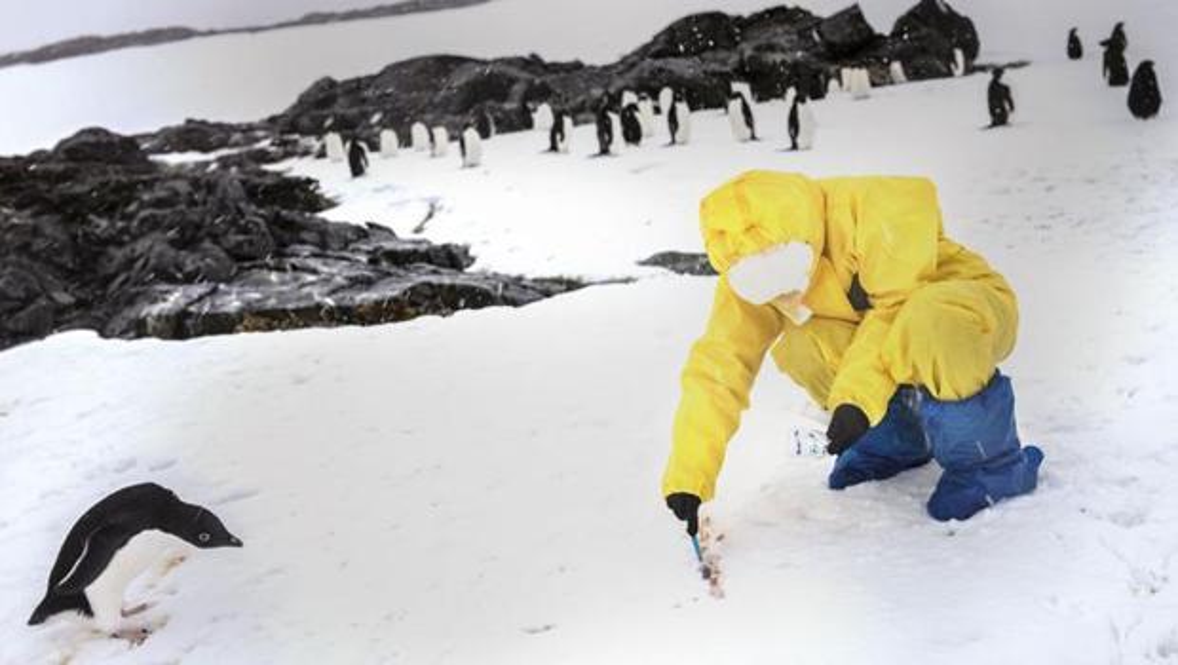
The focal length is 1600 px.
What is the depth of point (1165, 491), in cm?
426.1
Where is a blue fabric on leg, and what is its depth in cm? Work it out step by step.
Pixel: (977, 451)
Endpoints: (979, 510), (994, 375)
Apparent size = sqrt((994 - 979)^2 + (510 - 375)^2) = 136 px
Physical size: about 36.3 cm
Depth = focal length * physical size / apparent size = 1600 * 36.3 / 136 = 427.1 cm
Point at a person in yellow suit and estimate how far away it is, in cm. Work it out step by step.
Pixel: (854, 339)
Endpoints: (702, 228), (1040, 460)
Apparent size = sqrt((1040 - 702)^2 + (460 - 228)^2) = 410 px
Physical size: about 109.0 cm
Depth = focal length * physical size / apparent size = 1600 * 109.0 / 410 = 425.4 cm
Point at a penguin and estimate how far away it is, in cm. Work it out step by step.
Pixel: (122, 550)
Endpoints: (29, 618), (200, 506)
Apparent size = sqrt((200 - 29)^2 + (618 - 506)^2) = 204 px
Physical size: about 60.5 cm
Depth = focal length * physical size / apparent size = 1600 * 60.5 / 204 = 474.5 cm
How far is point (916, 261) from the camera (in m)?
4.20
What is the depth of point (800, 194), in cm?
417.0
